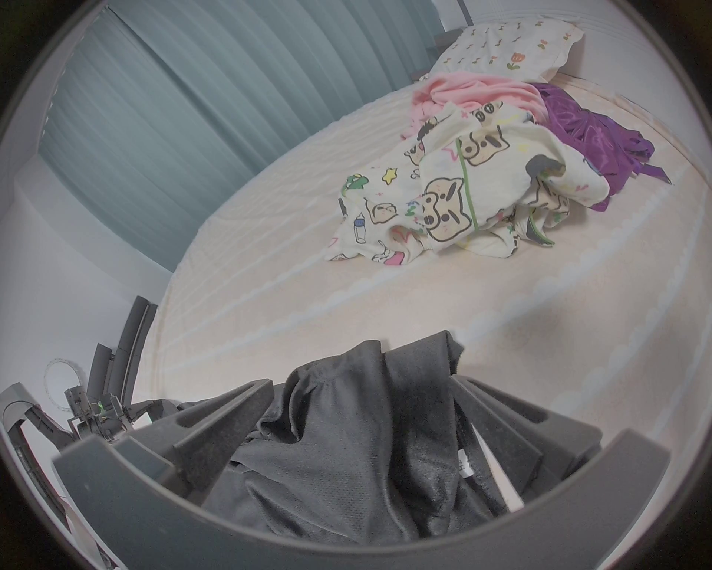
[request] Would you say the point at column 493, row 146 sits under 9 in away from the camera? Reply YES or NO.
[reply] YES
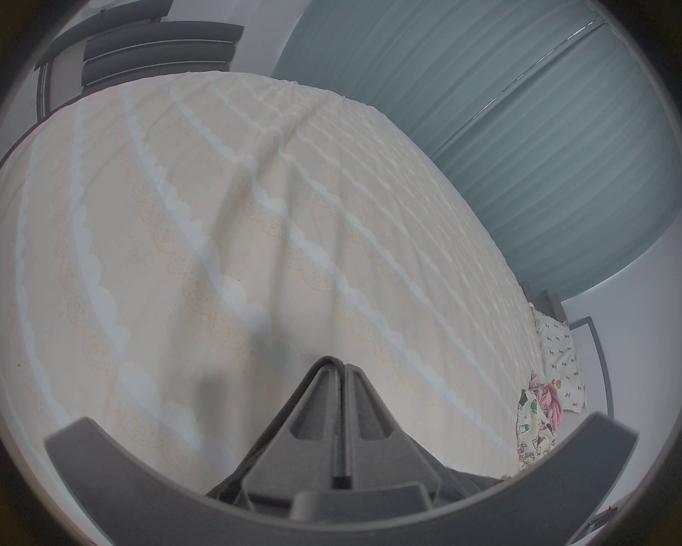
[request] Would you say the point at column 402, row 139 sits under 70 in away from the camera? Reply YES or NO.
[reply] YES
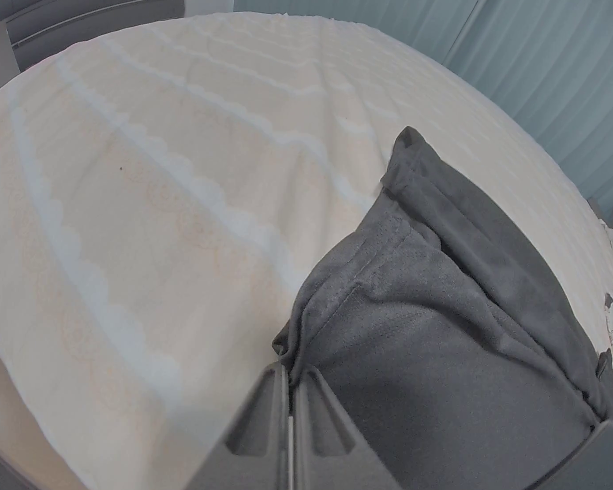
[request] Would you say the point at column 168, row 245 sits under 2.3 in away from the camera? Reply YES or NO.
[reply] NO
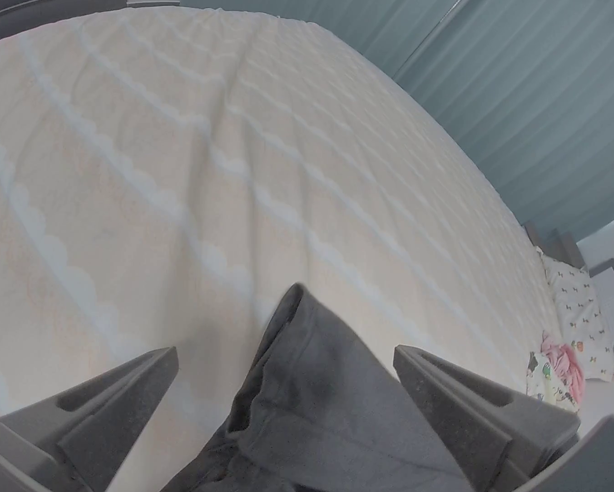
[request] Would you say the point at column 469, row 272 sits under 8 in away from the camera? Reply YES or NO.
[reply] NO
